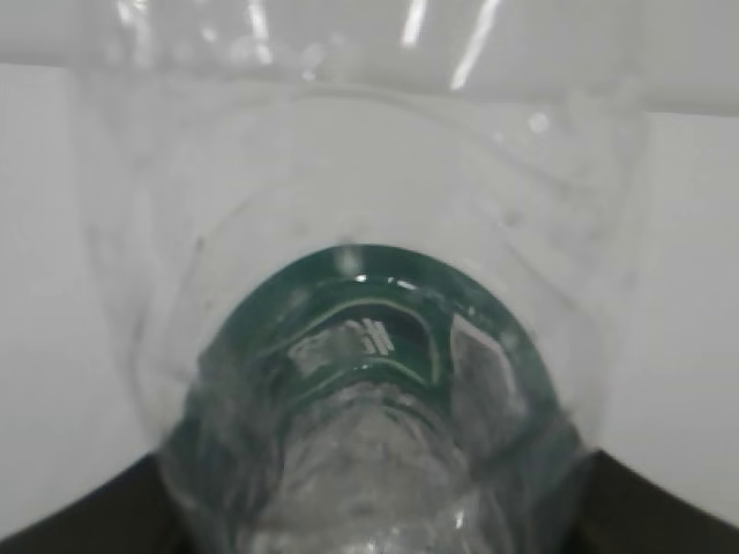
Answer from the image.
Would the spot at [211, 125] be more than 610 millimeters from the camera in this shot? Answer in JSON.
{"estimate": false}
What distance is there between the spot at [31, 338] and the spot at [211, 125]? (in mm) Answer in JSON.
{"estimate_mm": 177}
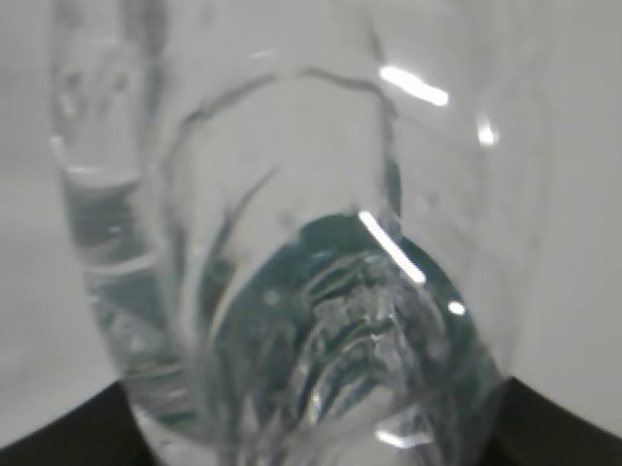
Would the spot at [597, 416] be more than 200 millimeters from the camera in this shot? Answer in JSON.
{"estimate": true}
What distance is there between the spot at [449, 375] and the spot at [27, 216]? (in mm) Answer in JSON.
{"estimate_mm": 255}
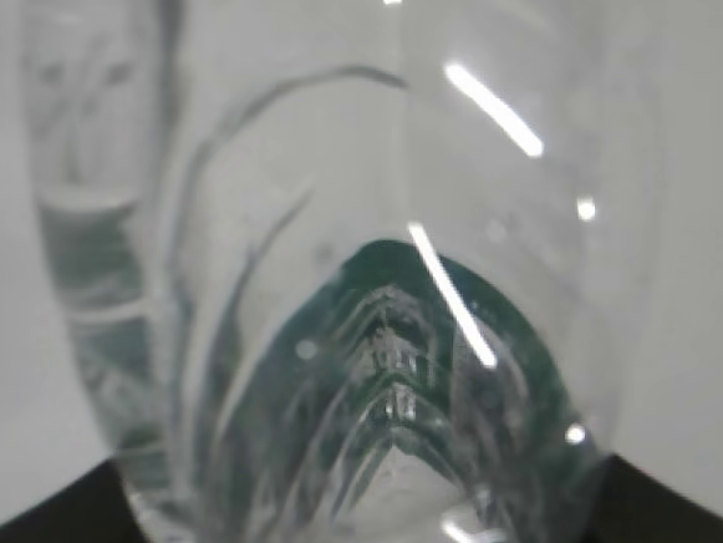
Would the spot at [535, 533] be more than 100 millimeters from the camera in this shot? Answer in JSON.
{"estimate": false}
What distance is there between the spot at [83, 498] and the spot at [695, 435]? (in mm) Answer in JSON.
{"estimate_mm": 392}
